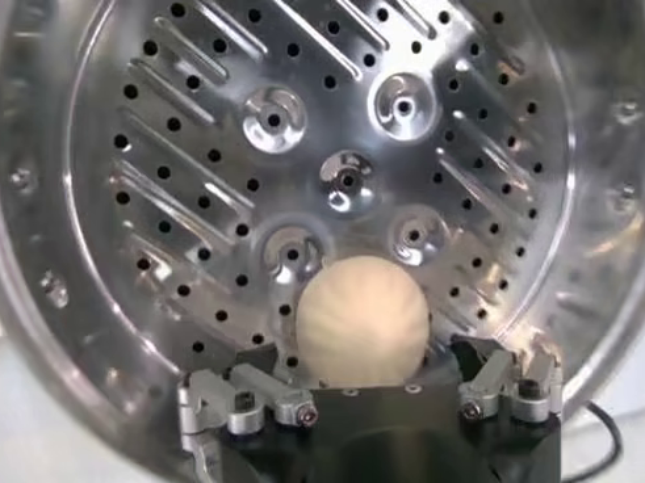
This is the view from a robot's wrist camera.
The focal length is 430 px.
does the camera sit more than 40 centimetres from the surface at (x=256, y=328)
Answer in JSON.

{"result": false}

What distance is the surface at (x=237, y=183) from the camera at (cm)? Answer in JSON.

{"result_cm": 23.5}

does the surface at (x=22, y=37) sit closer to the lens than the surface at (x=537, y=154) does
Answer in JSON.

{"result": true}

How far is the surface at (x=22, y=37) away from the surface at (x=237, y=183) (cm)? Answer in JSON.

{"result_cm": 10.5}

